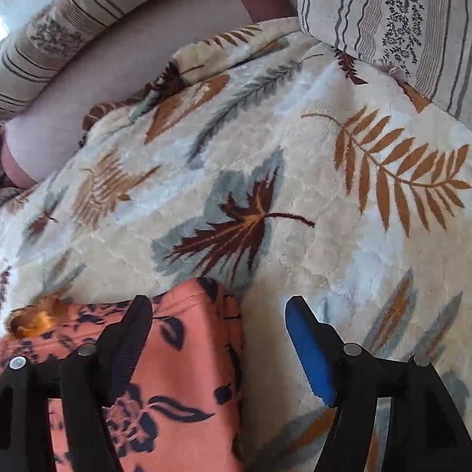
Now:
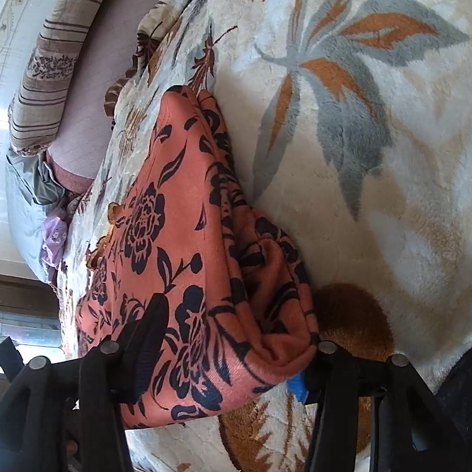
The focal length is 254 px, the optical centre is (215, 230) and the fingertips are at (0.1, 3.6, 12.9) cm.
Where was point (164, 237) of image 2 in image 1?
[150, 462]
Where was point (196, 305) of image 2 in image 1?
out of view
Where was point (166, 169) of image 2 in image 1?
[167, 403]
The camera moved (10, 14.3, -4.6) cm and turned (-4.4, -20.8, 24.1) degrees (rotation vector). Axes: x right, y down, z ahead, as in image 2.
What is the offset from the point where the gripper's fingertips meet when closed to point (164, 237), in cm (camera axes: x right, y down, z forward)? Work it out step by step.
Match in image 1: (150, 462)
Lens distortion: too large to triangulate
Estimated depth ≈ 16.9 cm
Right of the camera = (x − centre x) × depth ÷ focal length = (164 − 215) × 16.9 ÷ 254 = -3.4 cm
Down from the camera = (y − centre y) × depth ÷ focal length = (237 − 230) × 16.9 ÷ 254 = 0.5 cm
Offset = (right, down, depth) − fingertips = (-3.4, 0.5, 16.9) − (0.1, 3.6, 12.9) = (-3.5, -3.1, 4.0) cm
Between the fingers? no
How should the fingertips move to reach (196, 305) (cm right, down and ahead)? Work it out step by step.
Match in image 1: out of view, so can't triangulate
Estimated depth ≈ 12.5 cm
Right of the camera = (x − centre x) × depth ÷ focal length = (196 − 215) × 12.5 ÷ 254 = -0.9 cm
Down from the camera = (y − centre y) × depth ÷ focal length = (305 − 230) × 12.5 ÷ 254 = 3.7 cm
Offset = (right, down, depth) − fingertips = (-0.9, 3.7, 12.5) − (0.1, 3.6, 12.9) = (-1.0, 0.1, -0.4) cm
Between the fingers? yes
